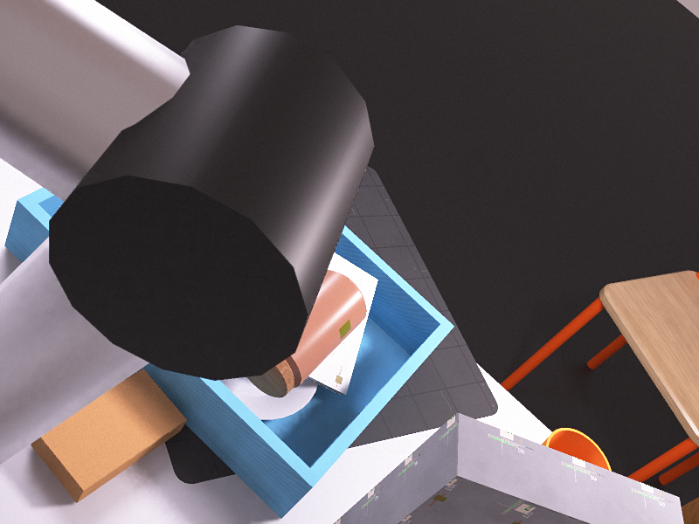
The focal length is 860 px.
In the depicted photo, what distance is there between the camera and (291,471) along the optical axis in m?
0.81

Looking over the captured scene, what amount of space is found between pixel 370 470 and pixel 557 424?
5.139 feet

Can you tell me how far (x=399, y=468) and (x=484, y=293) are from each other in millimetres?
1903

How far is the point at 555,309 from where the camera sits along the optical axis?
2684 mm

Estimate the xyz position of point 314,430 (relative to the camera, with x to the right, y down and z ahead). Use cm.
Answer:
(-3.8, 18.2, 92.6)

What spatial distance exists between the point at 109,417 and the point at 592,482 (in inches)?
17.10

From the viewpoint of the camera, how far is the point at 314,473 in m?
0.81

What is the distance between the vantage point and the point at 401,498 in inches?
27.03

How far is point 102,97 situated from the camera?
342 mm

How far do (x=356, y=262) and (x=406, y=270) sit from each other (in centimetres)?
13.6

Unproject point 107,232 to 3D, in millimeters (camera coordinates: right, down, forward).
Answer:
(-91, -11, 325)

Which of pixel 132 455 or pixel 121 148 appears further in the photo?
pixel 132 455

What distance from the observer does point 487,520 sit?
0.66 meters

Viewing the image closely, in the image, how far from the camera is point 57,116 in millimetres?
344

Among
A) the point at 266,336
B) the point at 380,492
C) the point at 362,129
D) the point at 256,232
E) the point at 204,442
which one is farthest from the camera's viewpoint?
the point at 204,442

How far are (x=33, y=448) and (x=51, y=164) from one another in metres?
0.50

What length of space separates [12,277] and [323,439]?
0.54 m

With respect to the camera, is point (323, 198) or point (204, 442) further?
point (204, 442)

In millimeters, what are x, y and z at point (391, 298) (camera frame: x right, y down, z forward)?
(50, 43, 1032)

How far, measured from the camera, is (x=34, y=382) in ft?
1.43

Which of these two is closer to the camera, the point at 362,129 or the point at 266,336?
the point at 266,336

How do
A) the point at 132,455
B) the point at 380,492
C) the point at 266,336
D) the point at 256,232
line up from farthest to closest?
the point at 132,455 > the point at 380,492 > the point at 266,336 > the point at 256,232

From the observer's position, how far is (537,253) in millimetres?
2820
